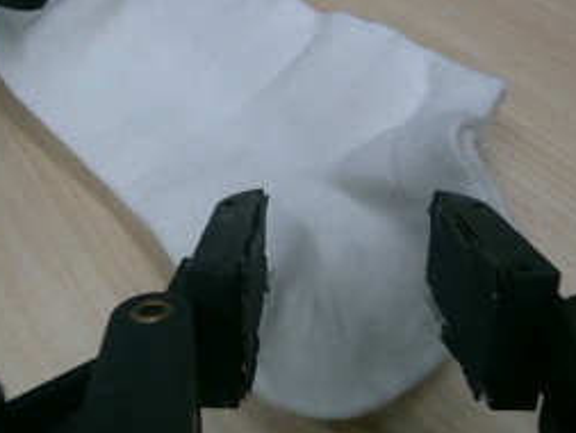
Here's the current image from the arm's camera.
Q1. Locate the sock and estimate the distance from the camera (millimeters).
A1. [199, 71], 142 mm

Q2. Find the distance between the spot at pixel [71, 288] and the spot at pixel [438, 46].
A2. about 125 mm

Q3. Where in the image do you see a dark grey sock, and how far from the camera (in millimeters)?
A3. not in the image

Q4. Guess how far the spot at pixel [39, 105] is from the lens.
A4. about 147 mm

